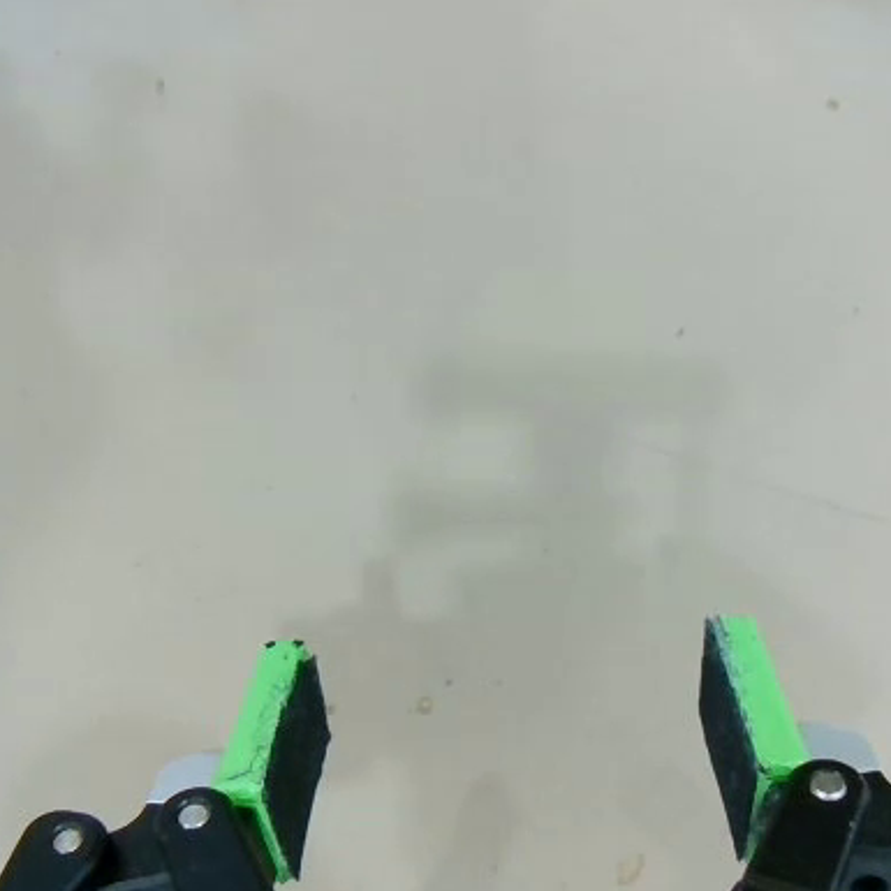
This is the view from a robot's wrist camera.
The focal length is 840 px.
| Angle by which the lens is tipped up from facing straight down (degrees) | 4 |
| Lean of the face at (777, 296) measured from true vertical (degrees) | 90 |
